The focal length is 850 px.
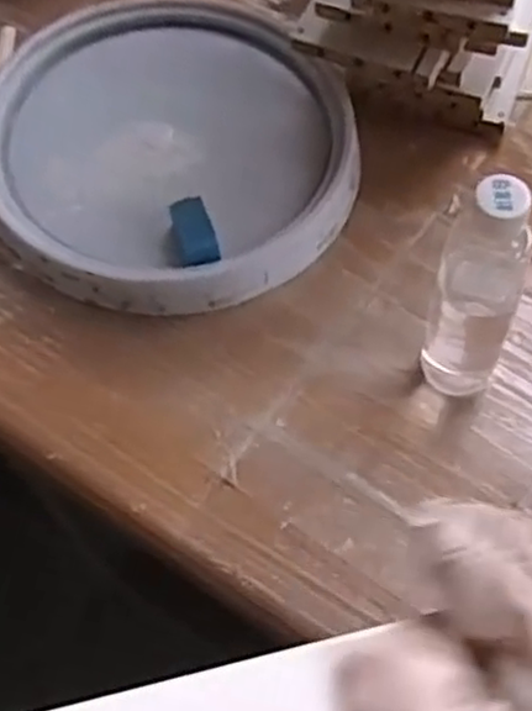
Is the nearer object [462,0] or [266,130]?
[462,0]

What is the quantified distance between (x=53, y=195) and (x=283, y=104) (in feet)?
0.67

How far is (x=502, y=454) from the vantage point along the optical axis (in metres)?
0.60

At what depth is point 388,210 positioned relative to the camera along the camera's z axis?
0.73 metres

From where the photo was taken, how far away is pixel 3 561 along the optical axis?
1.48 metres

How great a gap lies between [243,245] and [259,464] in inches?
7.09

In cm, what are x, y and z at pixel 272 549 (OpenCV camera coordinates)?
(0.4, 13.4, 57.8)

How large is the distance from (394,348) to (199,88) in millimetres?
294

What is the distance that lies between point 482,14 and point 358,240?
18.5 cm

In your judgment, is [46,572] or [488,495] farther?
[46,572]

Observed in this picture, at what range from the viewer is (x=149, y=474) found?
61.3 centimetres

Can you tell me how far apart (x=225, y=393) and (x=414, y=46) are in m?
0.31

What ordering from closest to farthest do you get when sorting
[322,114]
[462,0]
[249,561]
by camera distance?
[249,561] → [462,0] → [322,114]

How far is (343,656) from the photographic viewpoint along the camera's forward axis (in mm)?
379

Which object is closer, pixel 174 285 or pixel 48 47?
pixel 174 285

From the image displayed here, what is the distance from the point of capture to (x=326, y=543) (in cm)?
57.8

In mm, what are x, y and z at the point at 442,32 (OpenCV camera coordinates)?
(134, -239, 674)

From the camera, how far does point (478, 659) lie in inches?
15.50

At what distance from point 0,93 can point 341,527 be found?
1.515 feet

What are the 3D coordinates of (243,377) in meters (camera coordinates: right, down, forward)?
(-0.016, 0.018, 0.651)

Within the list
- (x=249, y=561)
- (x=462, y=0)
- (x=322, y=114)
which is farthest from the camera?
(x=322, y=114)

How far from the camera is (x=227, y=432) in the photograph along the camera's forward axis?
62.6 centimetres

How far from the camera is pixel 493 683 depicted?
38.5 cm
